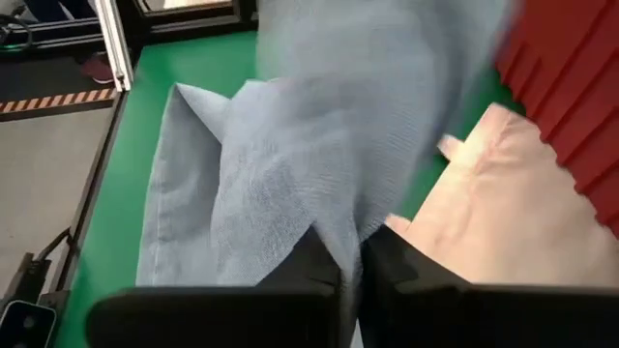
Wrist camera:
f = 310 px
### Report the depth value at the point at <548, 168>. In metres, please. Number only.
0.305

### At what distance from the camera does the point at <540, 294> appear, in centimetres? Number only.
3.5

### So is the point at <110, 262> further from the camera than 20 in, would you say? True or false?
false

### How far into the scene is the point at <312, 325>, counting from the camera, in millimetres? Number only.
36

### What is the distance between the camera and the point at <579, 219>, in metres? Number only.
0.274

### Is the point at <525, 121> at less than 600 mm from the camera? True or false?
true

